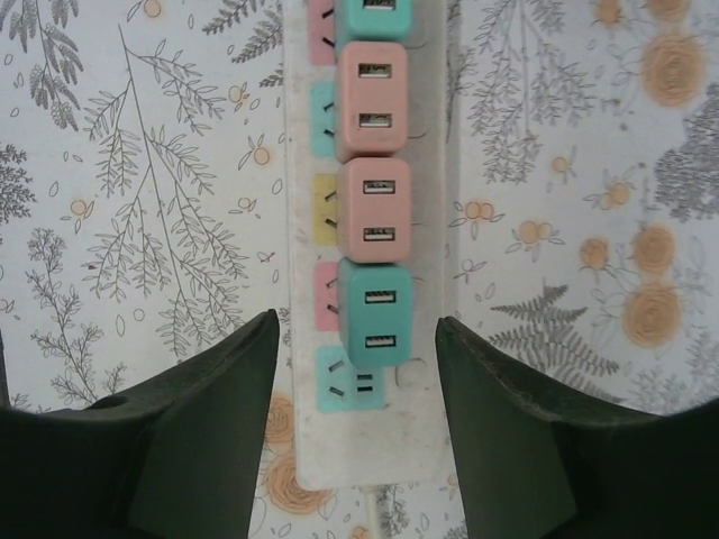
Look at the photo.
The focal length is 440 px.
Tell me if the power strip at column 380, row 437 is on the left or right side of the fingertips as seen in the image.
right

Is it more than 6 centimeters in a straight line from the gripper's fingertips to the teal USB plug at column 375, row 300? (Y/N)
N

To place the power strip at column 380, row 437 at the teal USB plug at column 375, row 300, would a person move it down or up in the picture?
up

